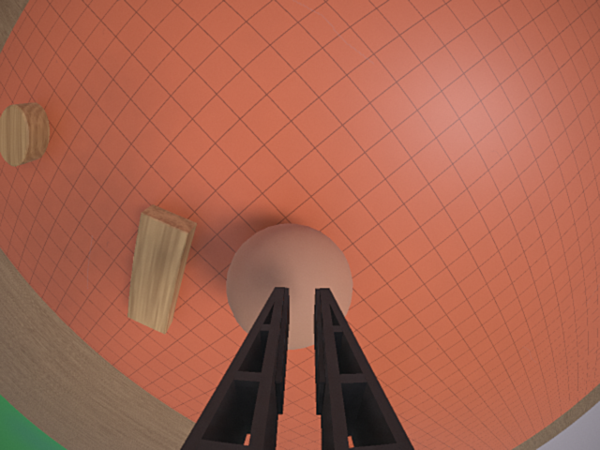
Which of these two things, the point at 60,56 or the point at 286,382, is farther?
the point at 286,382

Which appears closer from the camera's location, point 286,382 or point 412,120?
point 412,120

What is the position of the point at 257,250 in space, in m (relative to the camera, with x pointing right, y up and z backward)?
(-0.019, -0.012, -0.133)

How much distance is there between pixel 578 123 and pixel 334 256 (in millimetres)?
217

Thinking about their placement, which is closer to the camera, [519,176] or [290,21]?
[290,21]

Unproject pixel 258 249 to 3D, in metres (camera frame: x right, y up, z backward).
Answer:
(-0.019, -0.011, -0.133)

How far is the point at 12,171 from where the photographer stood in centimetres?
16.3

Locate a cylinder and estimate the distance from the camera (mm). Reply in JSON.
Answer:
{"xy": [23, 133], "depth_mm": 130}

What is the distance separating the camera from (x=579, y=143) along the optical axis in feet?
0.493

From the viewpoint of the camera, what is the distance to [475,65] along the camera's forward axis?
0.454 ft

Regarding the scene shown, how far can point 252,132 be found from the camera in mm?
158

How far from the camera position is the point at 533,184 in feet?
0.539

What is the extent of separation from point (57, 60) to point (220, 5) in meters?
0.125

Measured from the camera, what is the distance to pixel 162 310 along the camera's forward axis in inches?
7.25

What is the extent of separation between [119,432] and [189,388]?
252.8 cm

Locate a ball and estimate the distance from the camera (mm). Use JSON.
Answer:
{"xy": [292, 268], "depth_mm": 125}

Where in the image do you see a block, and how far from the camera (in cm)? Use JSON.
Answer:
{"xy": [158, 266], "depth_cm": 17.1}

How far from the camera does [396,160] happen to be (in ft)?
0.533

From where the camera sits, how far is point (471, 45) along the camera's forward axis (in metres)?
0.134

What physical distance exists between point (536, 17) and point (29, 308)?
2210mm
